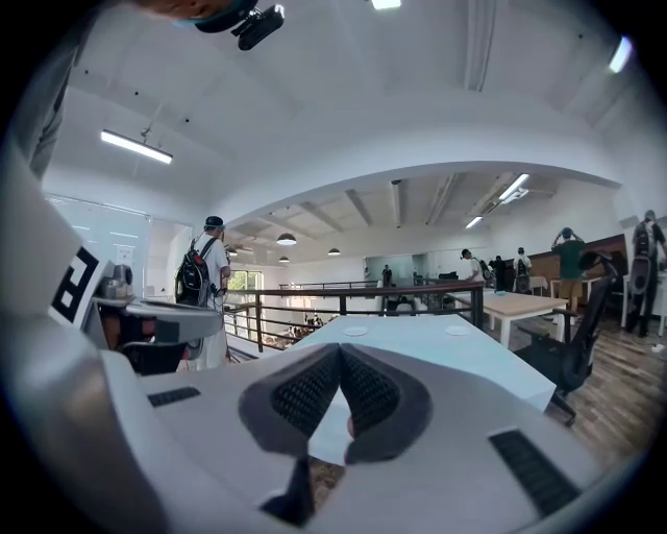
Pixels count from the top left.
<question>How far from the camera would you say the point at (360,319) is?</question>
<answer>123.0 cm.</answer>
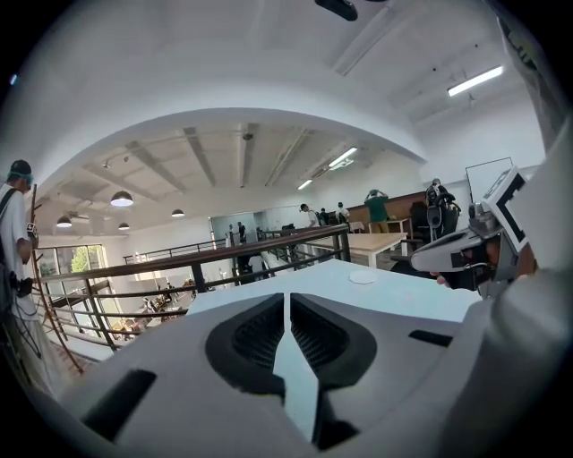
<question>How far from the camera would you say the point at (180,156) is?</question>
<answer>325.3 cm.</answer>
